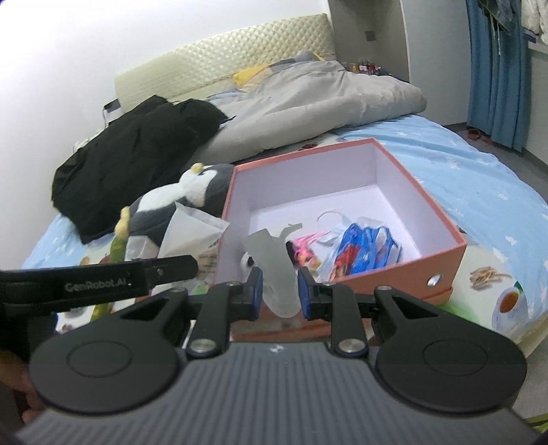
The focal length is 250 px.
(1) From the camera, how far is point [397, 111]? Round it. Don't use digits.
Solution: thirty-three inches
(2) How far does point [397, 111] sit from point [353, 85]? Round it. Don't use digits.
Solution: eleven inches
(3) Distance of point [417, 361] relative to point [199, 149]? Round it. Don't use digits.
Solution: twenty-nine inches
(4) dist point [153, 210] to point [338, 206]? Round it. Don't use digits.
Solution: sixteen inches
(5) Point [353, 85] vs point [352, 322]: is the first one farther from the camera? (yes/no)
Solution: yes
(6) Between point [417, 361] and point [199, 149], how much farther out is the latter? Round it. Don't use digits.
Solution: twenty-six inches
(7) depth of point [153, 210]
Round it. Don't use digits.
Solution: twenty inches
